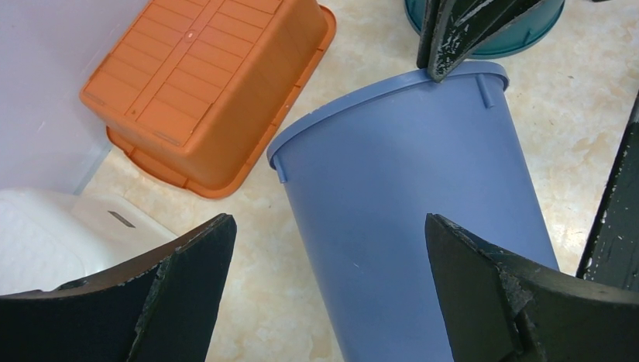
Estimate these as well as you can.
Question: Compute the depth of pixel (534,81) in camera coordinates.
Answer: 48 centimetres

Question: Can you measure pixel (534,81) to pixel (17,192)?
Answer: 70 centimetres

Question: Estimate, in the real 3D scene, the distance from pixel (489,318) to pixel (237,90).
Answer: 42 centimetres

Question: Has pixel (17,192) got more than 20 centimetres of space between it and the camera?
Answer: yes

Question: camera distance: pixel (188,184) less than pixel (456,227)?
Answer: no

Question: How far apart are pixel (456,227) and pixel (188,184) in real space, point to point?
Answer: 47 centimetres

